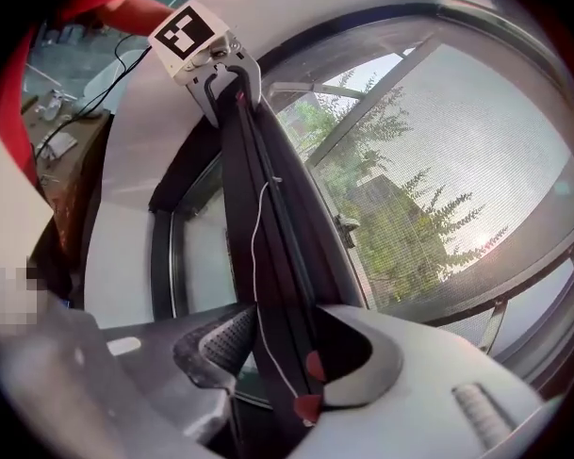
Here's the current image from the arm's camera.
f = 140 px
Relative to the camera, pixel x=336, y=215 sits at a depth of 478 mm.
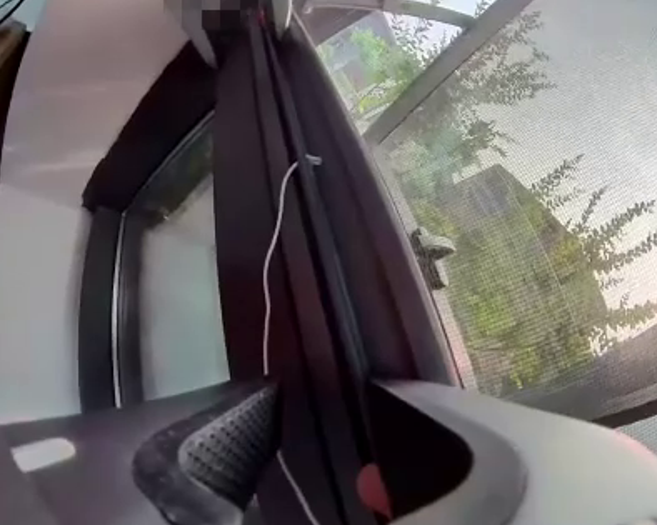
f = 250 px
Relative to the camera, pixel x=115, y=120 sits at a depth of 376 mm.
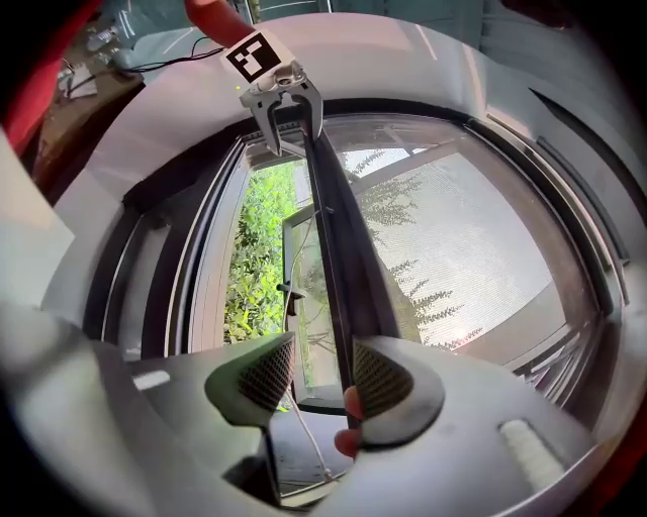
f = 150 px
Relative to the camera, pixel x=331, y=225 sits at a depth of 129 mm.
